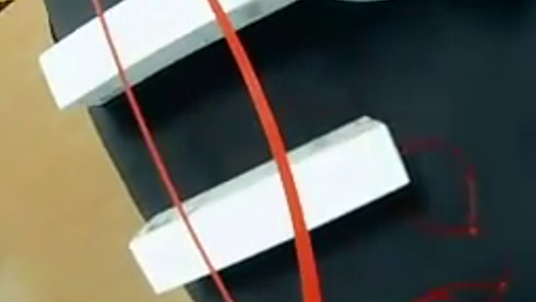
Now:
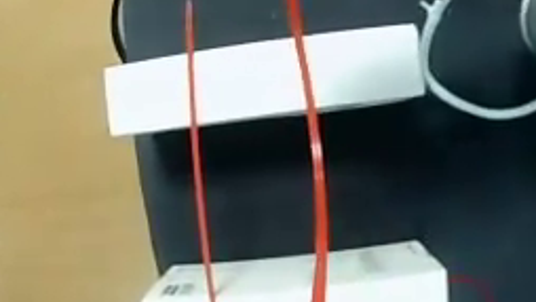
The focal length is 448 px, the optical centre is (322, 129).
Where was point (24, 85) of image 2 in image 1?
[0, 130]
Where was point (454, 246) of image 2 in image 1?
[397, 107]
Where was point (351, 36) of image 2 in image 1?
out of view
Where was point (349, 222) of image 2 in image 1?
[296, 119]
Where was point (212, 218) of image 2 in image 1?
[169, 158]
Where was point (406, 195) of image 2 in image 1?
[339, 77]
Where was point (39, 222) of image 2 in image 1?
[57, 250]
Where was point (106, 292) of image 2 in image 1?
[139, 291]
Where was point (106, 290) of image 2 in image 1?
[138, 289]
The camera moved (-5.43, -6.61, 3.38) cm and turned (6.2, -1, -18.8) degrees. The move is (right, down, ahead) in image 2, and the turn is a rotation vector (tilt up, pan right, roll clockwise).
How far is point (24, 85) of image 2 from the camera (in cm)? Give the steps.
Same point in image 1: (0, 130)
Lens distortion: too large to triangulate
Depth by eye ≈ 122.9 cm
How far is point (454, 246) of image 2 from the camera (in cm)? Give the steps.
Same point in image 1: (397, 107)
Lens distortion: too large to triangulate
Depth by eye ≈ 48.5 cm
